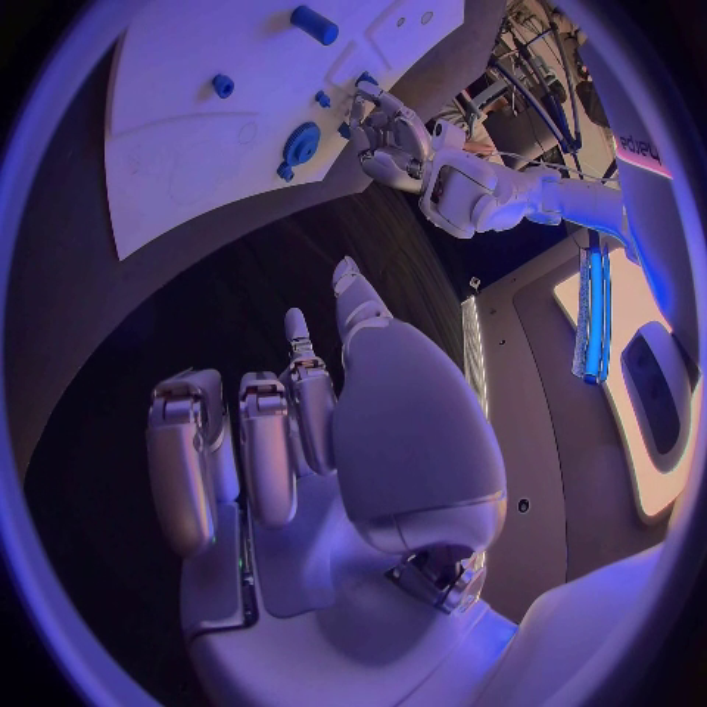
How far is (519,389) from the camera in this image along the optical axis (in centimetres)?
125.5

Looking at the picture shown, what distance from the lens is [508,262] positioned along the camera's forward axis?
198.8 cm

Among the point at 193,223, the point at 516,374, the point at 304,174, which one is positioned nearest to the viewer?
the point at 193,223

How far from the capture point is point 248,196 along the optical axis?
23.1 centimetres

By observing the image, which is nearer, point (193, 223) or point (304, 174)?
point (193, 223)

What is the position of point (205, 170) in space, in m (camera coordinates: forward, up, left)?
(0.136, 0.148, 0.144)

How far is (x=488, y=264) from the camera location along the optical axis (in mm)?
2090

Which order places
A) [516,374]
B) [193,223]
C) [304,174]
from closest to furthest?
1. [193,223]
2. [304,174]
3. [516,374]

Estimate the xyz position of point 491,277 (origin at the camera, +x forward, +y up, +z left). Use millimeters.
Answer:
(2146, 807, -1884)

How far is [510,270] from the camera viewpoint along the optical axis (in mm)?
2014

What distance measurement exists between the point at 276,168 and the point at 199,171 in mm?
127

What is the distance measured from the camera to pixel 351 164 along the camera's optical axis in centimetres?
42.0

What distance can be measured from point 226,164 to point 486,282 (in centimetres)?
289.8

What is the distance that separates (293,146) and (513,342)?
211.7 cm

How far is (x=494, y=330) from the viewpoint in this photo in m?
1.768

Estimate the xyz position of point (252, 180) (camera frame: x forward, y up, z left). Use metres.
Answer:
(0.211, 0.188, 0.129)

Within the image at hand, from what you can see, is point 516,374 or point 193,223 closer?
point 193,223

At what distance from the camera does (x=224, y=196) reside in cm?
19.2

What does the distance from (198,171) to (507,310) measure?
2.533 m

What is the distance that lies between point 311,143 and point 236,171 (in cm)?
10.8

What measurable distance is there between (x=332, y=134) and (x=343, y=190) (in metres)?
0.315

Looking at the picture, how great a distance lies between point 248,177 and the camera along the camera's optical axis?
19.9 centimetres
